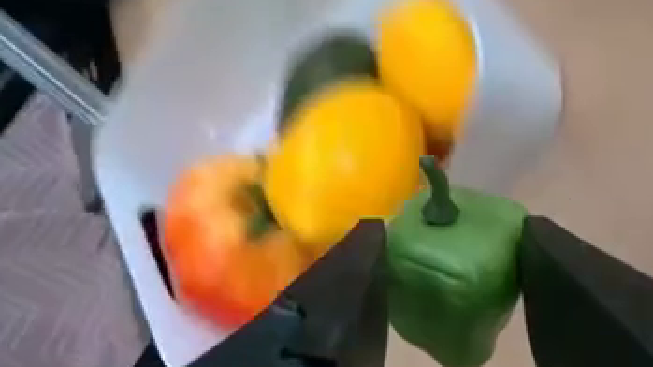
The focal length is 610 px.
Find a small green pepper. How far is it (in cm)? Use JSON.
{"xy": [451, 270], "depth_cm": 10.3}
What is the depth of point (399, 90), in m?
0.21
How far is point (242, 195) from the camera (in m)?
0.26
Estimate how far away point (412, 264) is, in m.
0.10
